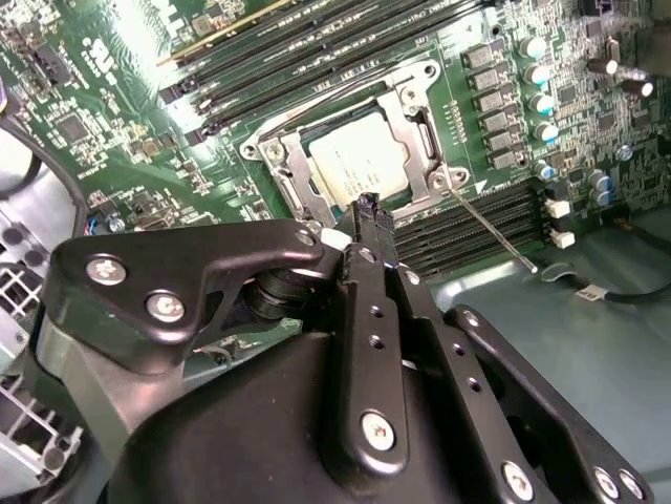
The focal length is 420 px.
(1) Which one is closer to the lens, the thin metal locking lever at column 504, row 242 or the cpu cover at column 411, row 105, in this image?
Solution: the cpu cover
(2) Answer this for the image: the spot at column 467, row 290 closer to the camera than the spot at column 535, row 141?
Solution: no
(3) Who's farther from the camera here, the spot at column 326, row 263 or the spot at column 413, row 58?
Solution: the spot at column 413, row 58
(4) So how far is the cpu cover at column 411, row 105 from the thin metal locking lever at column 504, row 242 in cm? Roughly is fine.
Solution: about 9 cm
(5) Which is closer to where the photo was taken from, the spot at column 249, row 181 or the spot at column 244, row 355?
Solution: the spot at column 249, row 181
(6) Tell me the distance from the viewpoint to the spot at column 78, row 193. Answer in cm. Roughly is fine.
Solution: about 21 cm
